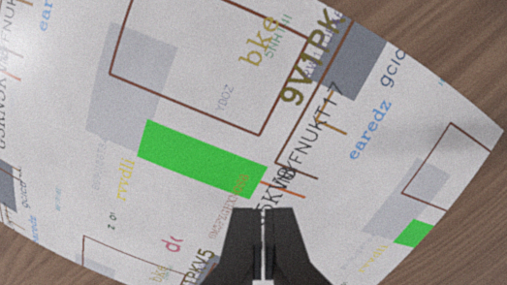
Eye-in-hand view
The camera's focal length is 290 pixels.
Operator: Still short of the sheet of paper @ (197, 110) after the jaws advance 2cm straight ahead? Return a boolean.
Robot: true
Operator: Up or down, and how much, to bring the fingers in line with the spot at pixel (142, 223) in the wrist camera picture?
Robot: down: 4.6cm
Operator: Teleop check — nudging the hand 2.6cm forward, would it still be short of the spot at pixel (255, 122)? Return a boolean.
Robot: true
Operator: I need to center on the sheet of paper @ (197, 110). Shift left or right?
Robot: left
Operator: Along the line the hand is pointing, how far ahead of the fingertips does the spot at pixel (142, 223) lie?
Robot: 5.1cm
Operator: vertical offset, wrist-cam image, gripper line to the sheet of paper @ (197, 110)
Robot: up: 2.1cm
